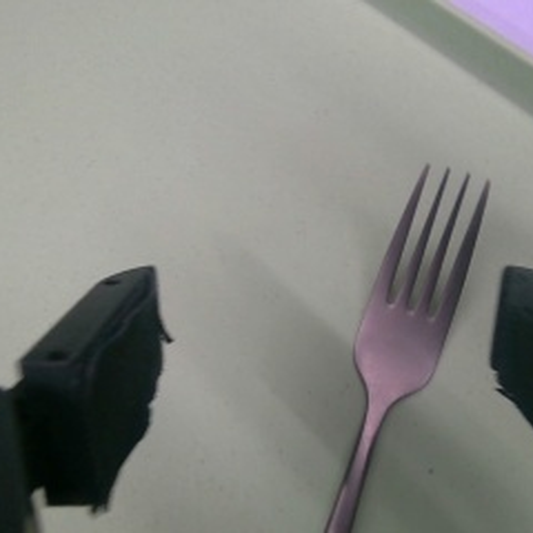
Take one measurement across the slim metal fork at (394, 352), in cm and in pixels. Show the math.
Actual size ≈ 2.4 cm
Edges: (356, 340), (436, 366)
Size in the image = √((436 − 356)² + (366 − 340)²) = 84 px
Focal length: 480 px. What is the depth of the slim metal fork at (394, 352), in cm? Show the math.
Depth = focal length × actual size ÷ size in the image = 480 × 2.4 ÷ 84 = 13.7 cm
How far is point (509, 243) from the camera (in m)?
0.15
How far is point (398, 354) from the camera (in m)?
0.14
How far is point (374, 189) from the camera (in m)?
0.16
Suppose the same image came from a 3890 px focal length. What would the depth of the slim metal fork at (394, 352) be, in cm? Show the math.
Depth = focal length × actual size ÷ size in the image = 3890 × 2.4 ÷ 84 = 111.1 cm
